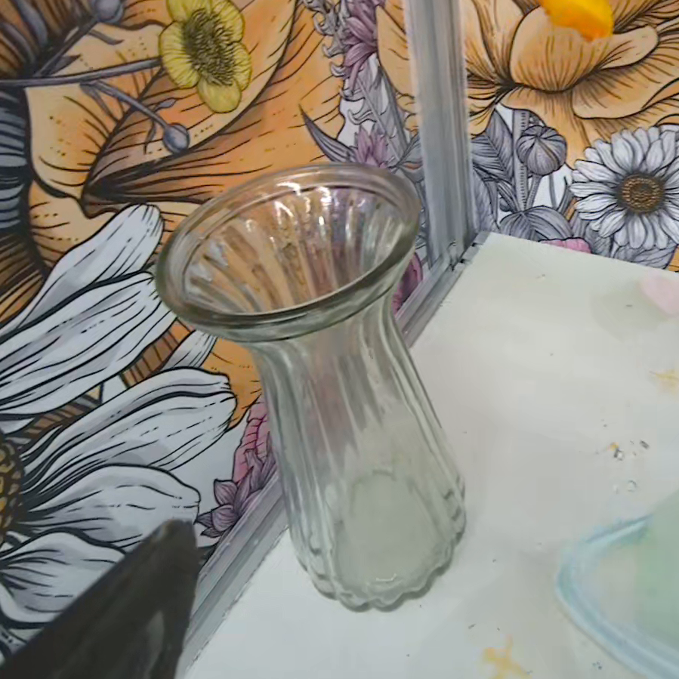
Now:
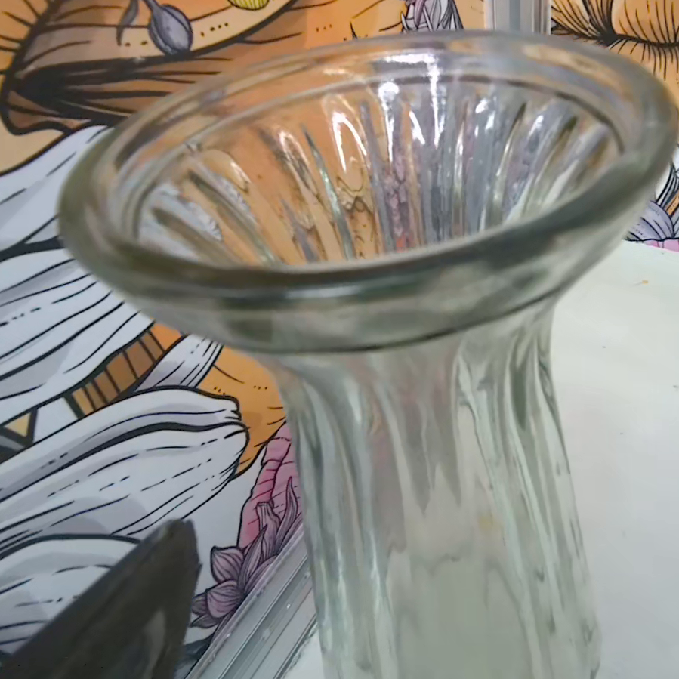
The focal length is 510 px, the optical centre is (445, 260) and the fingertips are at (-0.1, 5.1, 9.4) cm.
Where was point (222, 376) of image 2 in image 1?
[217, 359]
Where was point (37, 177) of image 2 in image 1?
[101, 241]
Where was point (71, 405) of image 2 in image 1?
[122, 379]
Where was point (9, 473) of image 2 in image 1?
[89, 421]
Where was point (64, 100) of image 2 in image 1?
[115, 193]
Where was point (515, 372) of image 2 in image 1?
[373, 348]
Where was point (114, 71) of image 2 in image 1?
[142, 170]
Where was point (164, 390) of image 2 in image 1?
[179, 369]
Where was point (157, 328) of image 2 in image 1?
[173, 328]
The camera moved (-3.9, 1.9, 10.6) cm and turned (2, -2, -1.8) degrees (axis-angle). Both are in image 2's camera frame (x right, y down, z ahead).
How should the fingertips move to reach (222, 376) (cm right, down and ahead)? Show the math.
Match in image 1: (217, 359)
Lens distortion: small
Corrected for the turn = (217, 359) rotated by (-2, 2, 1.8) degrees = (233, 369)
Shift in x = 233 - 222 = 11 px
Pixels from centre = 233 - 445 = -212 px
Depth = (focal length * move right - pixels from centre * move ahead) / shift = (510 * (-3.9) - (-212) * 10.6) / 11 = (-1989 - (-2247.2)) / 11 = 258.2 / 11 = 23.5 cm
Right of the camera ≈ -10.3 cm
Down from the camera ≈ 5.0 cm
Offset = (right, down, depth) - fingertips = (-10.3, 5.0, 23.5) - (-0.1, 5.1, 9.4) = (-10.2, -0.1, 14.1) cm
Between the fingers? no
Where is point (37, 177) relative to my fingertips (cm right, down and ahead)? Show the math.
Match in image 1: (101, 241)
Lens distortion: small
Corrected for the turn = (101, 241) rotated by (-2, 2, 1.8) degrees = (127, 249)
Shift in x = 127 - 37 = 90 px
Pixels from centre = 127 - 445 = -318 px
Depth = (focal length * move right - pixels from centre * move ahead) / shift = (510 * (-3.9) - (-318) * 10.6) / 90 = (-1989 - (-3370.8)) / 90 = 1381.8 / 90 = 15.4 cm
Right of the camera ≈ -12.3 cm
Down from the camera ≈ -2.3 cm
Offset = (right, down, depth) - fingertips = (-12.3, -2.3, 15.4) - (-0.1, 5.1, 9.4) = (-12.2, -7.4, 6.0) cm
Between the fingers? no
